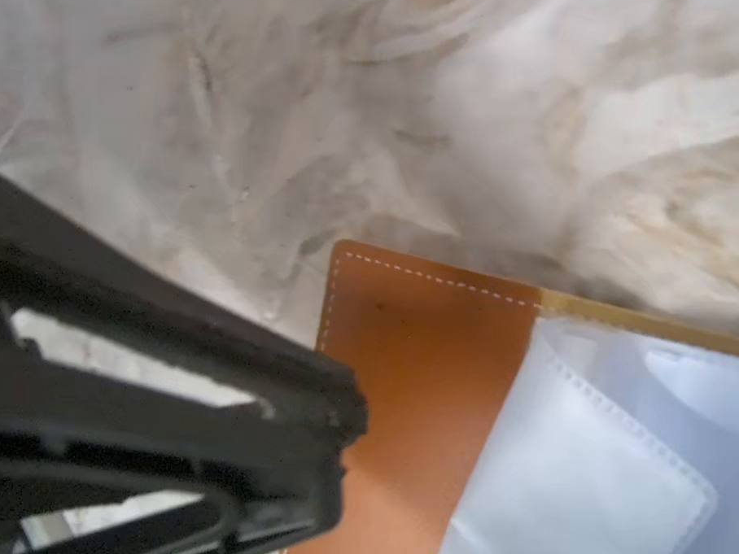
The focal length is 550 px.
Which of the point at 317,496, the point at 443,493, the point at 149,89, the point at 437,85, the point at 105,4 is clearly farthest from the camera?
the point at 105,4

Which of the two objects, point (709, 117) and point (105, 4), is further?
point (105, 4)

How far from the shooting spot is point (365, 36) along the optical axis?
16.3cm

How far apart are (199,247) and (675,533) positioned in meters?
0.17

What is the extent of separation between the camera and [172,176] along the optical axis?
0.723 feet

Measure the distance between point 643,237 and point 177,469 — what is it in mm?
89

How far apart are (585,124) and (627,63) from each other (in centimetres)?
1.4

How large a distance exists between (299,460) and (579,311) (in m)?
0.06

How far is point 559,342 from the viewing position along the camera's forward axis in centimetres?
10.8

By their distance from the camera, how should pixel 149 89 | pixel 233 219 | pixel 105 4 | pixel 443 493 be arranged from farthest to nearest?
pixel 105 4
pixel 149 89
pixel 233 219
pixel 443 493

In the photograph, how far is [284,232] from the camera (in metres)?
0.18

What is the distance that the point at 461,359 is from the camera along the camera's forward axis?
12.5cm

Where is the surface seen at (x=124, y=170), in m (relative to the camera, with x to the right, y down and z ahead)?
(-0.088, -0.036, 0.243)

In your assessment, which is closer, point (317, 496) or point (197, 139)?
point (317, 496)

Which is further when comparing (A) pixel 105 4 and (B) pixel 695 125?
(A) pixel 105 4

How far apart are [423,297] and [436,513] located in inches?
1.90

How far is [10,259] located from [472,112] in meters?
0.09

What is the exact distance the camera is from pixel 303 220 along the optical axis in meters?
0.17

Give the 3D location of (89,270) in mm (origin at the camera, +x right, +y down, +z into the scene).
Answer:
(-38, 0, 90)

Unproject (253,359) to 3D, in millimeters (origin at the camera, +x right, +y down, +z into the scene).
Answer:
(-16, 12, 89)

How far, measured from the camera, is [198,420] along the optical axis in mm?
75

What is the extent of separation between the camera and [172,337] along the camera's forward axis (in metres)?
0.09

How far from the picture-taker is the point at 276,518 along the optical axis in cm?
8.0
